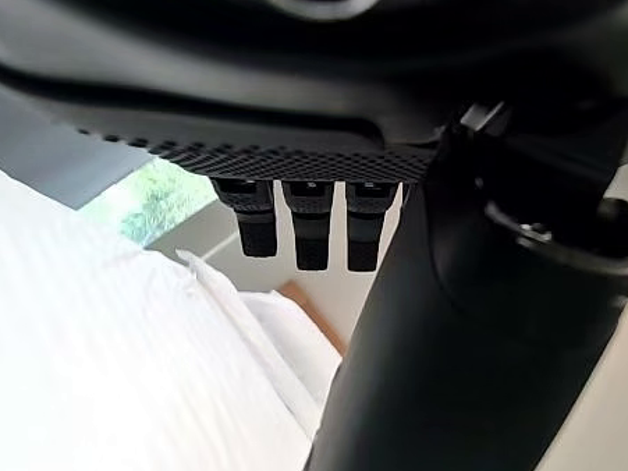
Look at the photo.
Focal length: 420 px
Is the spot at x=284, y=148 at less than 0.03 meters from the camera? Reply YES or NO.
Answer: NO.
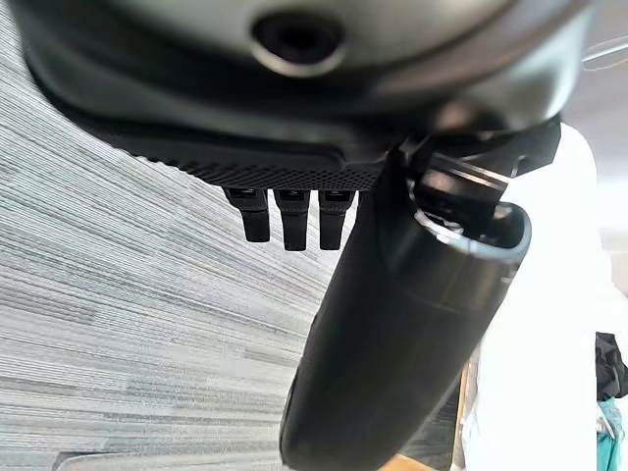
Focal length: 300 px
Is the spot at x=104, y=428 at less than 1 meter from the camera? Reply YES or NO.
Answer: YES.
